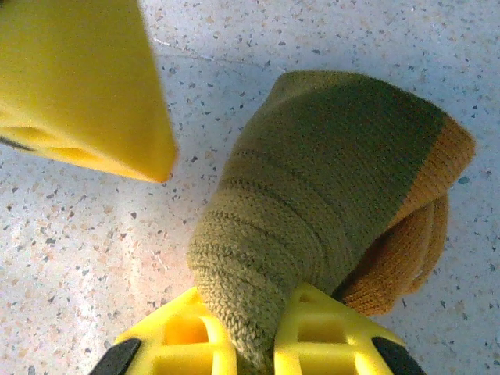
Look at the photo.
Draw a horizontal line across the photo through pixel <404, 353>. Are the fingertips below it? no
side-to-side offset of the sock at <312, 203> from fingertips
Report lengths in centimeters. 1.5 cm right
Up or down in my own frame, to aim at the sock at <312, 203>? up
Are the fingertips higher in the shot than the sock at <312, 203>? no
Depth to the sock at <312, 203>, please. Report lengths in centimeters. about 8.1 cm
